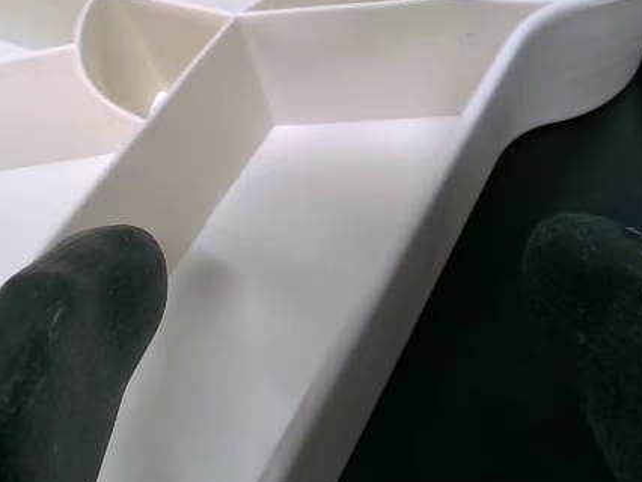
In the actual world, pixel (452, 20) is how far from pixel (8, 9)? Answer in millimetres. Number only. 139
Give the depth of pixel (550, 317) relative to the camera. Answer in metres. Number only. 0.093
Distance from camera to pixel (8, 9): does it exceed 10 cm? yes
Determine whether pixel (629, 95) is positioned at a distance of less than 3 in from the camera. no
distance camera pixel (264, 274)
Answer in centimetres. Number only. 12.7
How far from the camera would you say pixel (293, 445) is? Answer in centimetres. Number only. 7.6
